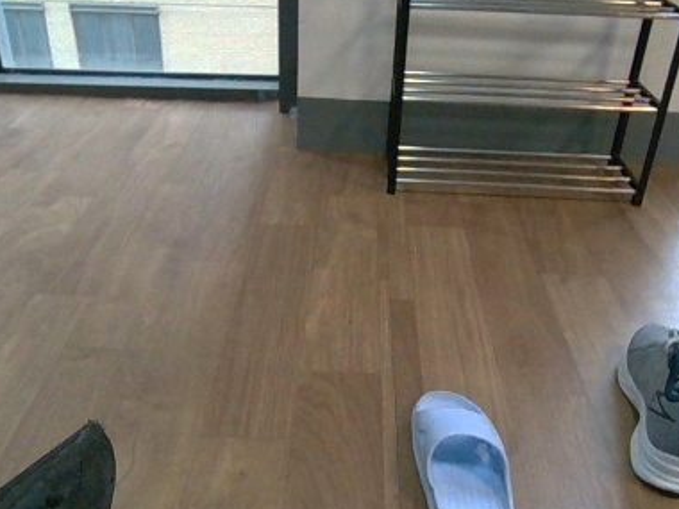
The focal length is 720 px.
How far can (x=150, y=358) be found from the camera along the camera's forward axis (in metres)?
0.919

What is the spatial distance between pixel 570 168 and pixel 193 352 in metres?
0.976

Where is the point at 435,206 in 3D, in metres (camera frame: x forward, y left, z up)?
(1.378, -0.183, 0.091)

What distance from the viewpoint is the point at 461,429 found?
0.744 metres

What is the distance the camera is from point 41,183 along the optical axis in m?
1.424

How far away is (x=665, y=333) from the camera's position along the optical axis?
87.7 centimetres

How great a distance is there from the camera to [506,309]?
3.434 ft

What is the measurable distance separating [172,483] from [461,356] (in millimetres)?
411

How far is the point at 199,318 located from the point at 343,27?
2.459ft

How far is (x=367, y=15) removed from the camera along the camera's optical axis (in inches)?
57.31

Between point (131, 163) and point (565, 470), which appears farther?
point (131, 163)

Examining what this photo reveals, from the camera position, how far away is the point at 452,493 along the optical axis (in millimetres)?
704

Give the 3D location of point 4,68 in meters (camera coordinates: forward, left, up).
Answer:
(2.077, 0.969, 0.535)

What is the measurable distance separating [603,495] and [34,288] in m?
0.834

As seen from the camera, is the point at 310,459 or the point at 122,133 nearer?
the point at 310,459

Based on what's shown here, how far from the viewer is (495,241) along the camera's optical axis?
49.02 inches

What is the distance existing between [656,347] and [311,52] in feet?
3.097

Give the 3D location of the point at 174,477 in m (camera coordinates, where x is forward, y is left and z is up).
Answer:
(0.739, 0.175, -0.237)

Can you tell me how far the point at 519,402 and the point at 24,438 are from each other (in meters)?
0.579

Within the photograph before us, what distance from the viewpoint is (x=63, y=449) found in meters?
0.088

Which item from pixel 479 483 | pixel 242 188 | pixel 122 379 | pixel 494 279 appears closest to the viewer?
pixel 479 483

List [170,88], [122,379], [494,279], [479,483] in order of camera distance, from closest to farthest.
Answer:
[479,483] < [122,379] < [494,279] < [170,88]
